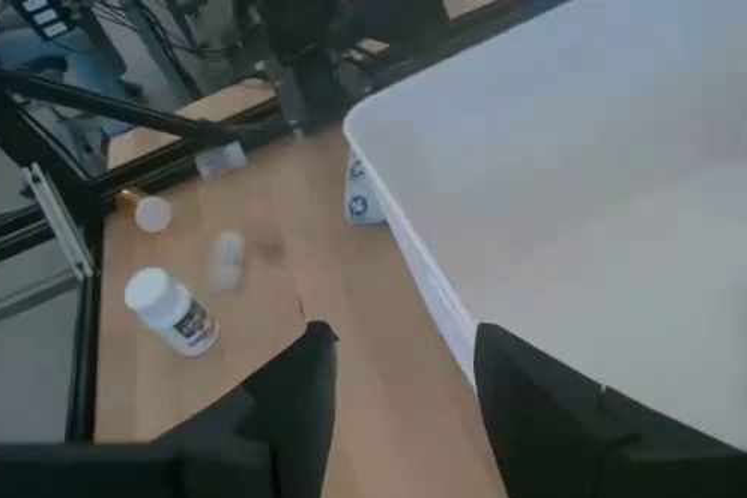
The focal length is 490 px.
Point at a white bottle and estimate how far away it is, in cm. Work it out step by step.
Location: (173, 315)
Opposite edges: (134, 275), (208, 349)
Span in the image = sqrt((208 - 134)^2 + (349 - 275)^2) = 105 px
Physical span ≈ 9.9 cm
Depth = focal length * physical span / span in the image = 490 * 9.9 / 105 = 46.2 cm
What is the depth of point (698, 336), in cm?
36.3
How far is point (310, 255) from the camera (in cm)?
52.9
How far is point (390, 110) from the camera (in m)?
0.30
